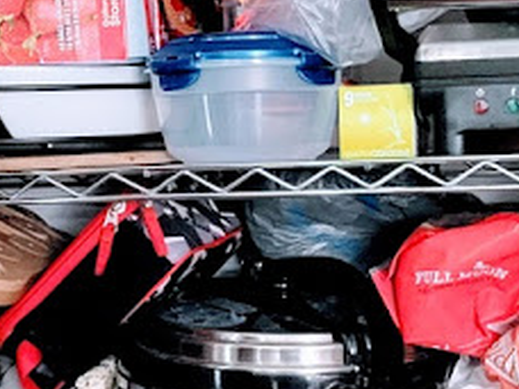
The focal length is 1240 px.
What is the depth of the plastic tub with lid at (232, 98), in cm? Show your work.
Edges: (153, 98), (337, 98)
Real span: about 19.6 cm
Span in pixels = 337 - 153 = 184 px
Depth = focal length * real span / span in pixels = 1240 * 19.6 / 184 = 132.1 cm
